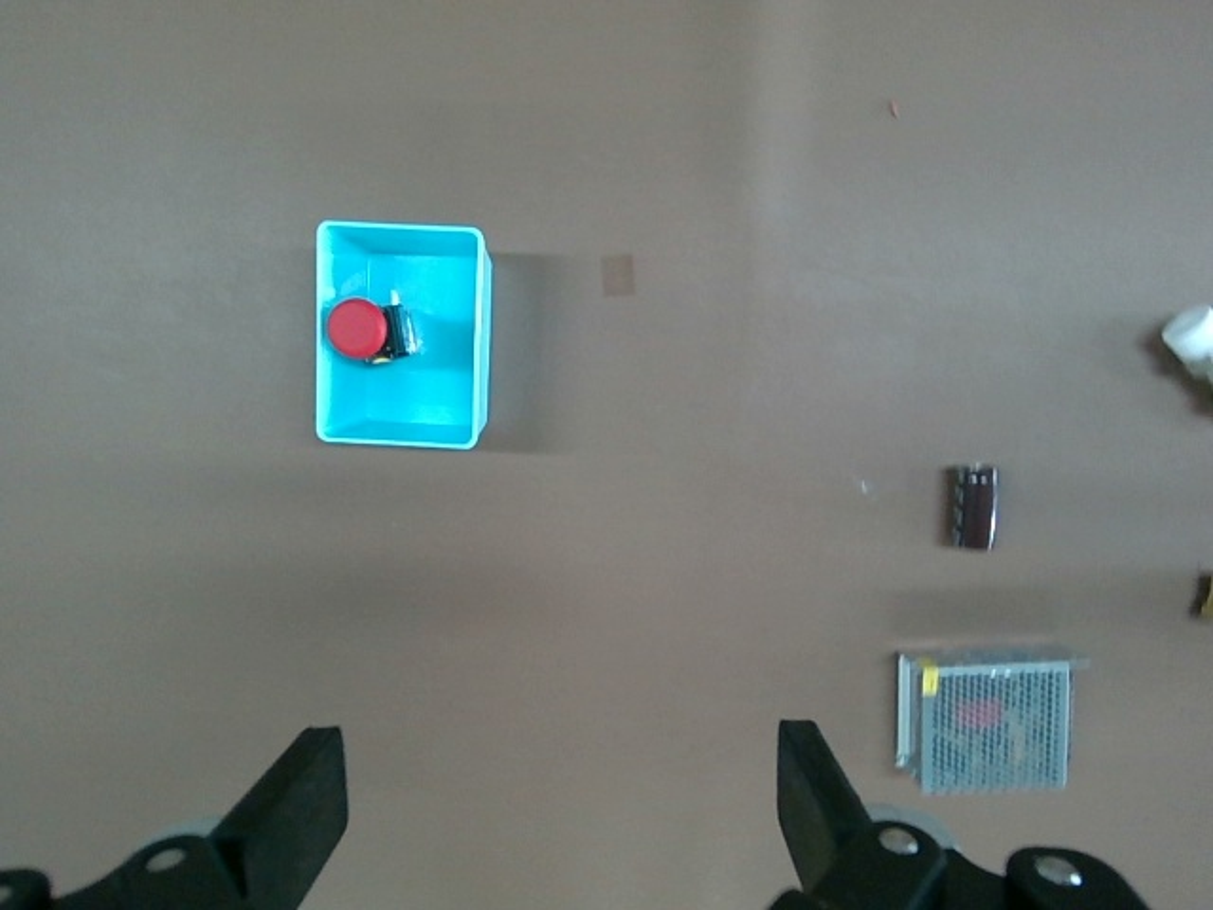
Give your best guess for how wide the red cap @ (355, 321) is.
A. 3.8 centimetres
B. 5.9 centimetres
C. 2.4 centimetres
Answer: A. 3.8 centimetres
